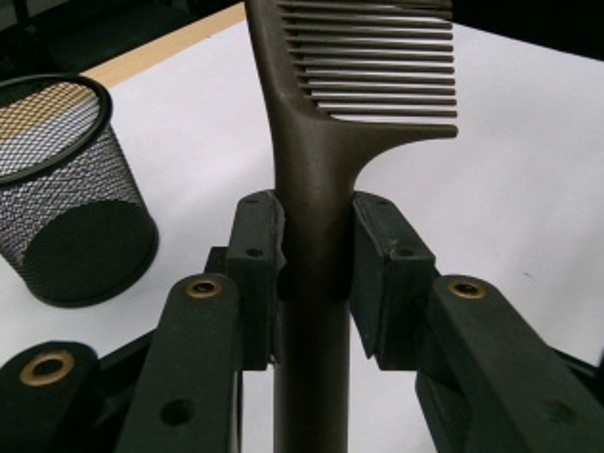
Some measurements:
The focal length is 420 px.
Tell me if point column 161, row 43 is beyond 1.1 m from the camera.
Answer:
No.
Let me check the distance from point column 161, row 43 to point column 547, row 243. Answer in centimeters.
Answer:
Around 45.8 cm, point to point.
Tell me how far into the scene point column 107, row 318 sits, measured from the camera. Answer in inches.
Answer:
Approximately 9.0 in.
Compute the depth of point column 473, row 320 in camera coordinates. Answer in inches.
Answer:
2.6 in from the camera.
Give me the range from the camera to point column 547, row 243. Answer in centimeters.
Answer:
The depth is 25.7 cm.
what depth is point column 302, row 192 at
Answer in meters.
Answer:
0.087 m from the camera.
